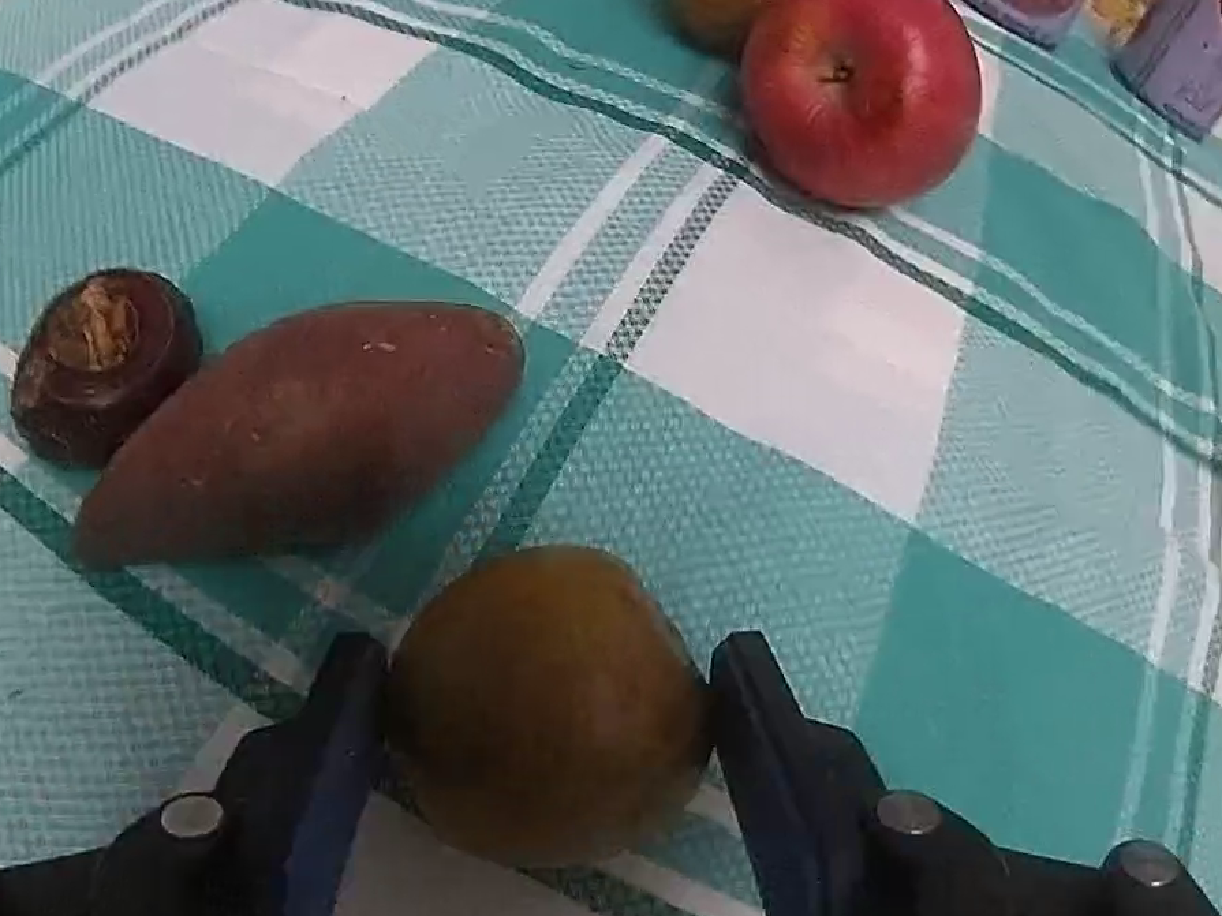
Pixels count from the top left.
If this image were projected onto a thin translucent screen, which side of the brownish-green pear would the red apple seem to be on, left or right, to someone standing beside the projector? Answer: right
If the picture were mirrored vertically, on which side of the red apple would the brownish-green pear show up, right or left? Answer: left
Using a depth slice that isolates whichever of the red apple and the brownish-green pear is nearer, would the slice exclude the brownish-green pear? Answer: no
